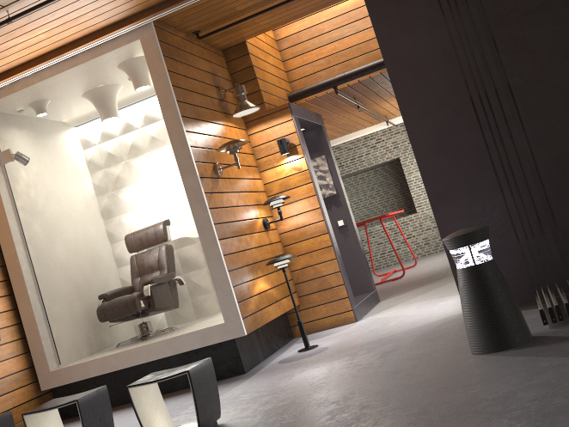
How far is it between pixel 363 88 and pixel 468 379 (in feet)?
19.9

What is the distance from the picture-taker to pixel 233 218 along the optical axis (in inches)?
263

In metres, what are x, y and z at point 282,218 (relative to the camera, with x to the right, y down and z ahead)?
(-0.02, 0.05, 7.41)

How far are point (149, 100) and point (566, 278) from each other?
4.69 meters

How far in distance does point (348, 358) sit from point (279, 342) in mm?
1890

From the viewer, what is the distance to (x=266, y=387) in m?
5.34

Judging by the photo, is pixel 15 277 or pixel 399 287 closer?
pixel 15 277

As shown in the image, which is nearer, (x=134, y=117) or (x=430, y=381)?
(x=430, y=381)

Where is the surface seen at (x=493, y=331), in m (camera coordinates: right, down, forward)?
(1.15, 0.65, 4.27)

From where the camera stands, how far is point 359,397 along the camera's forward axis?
415 cm

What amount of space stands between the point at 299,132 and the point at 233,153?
134cm

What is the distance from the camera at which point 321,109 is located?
999 cm

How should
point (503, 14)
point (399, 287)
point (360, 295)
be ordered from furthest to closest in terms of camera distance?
point (399, 287) → point (360, 295) → point (503, 14)

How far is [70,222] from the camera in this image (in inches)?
301

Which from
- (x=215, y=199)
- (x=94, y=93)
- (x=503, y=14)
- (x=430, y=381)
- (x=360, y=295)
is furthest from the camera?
(x=360, y=295)

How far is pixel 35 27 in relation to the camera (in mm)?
5711

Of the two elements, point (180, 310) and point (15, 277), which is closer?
point (15, 277)

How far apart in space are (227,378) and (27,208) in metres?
2.49

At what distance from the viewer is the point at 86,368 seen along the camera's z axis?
257 inches

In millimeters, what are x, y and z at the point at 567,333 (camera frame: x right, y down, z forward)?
(1529, 651, 4211)

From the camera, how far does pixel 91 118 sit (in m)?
8.16

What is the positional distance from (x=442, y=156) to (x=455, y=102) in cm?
41

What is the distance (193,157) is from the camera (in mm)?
6224
